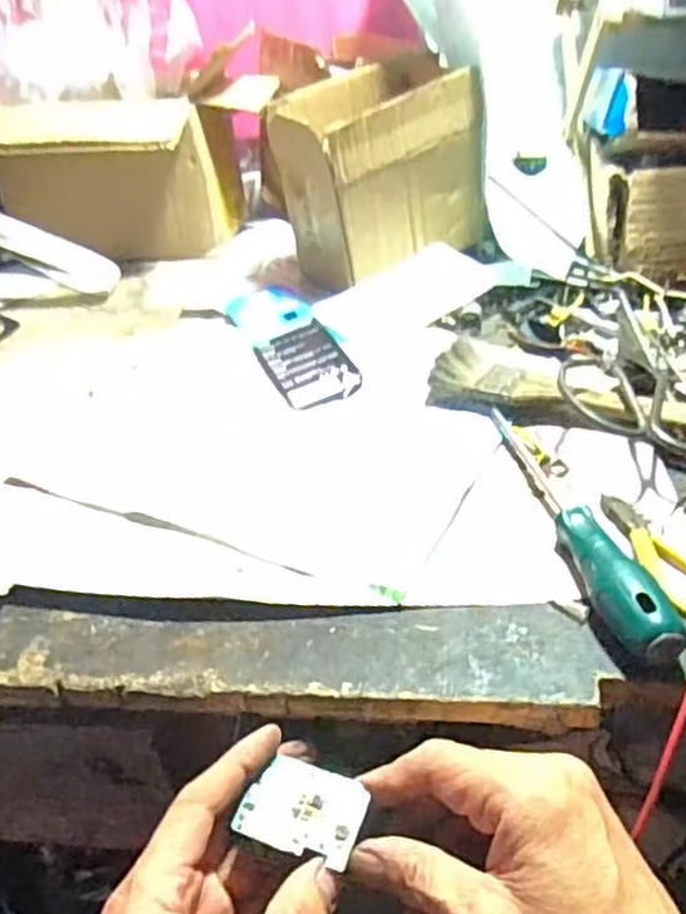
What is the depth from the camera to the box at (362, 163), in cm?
64.6
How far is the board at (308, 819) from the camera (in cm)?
32.6
